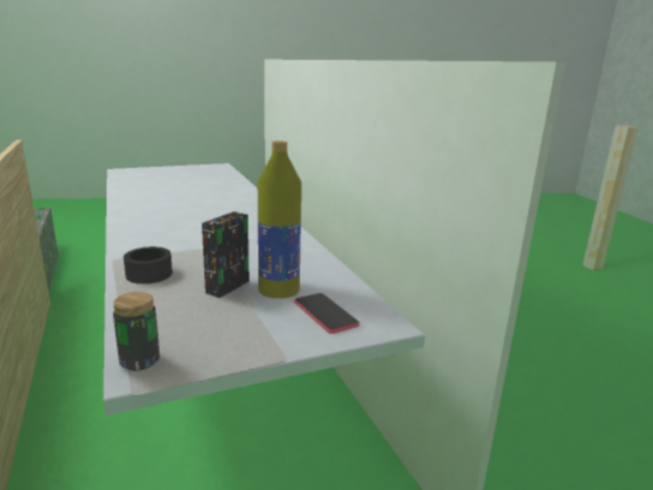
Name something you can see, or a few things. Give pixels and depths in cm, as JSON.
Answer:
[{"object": "bottle", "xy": [279, 226], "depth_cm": 92.6}, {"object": "phone", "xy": [327, 312], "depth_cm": 91.7}, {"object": "jar", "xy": [136, 330], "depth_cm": 70.4}]

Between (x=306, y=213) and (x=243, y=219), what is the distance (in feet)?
2.965

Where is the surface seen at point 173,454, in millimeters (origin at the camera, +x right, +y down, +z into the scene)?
(-436, 595, 1363)

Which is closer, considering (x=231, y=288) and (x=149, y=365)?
(x=149, y=365)

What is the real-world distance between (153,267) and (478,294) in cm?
68.2

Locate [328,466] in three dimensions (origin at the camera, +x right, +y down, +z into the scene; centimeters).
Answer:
(0.4, 61.7, 135.3)

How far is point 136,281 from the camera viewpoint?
3.322ft

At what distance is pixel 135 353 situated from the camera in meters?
0.716

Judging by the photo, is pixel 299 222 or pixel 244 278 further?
pixel 244 278

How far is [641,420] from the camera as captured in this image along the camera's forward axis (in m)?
1.598

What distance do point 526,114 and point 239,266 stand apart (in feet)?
2.011

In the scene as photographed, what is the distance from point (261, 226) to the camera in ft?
3.089

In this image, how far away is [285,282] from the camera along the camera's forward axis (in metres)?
0.971

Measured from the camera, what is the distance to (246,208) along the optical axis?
1.571 meters

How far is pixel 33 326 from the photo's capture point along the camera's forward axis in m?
1.742

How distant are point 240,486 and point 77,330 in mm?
1079

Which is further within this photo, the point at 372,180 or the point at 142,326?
the point at 372,180

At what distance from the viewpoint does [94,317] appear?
204.7 cm
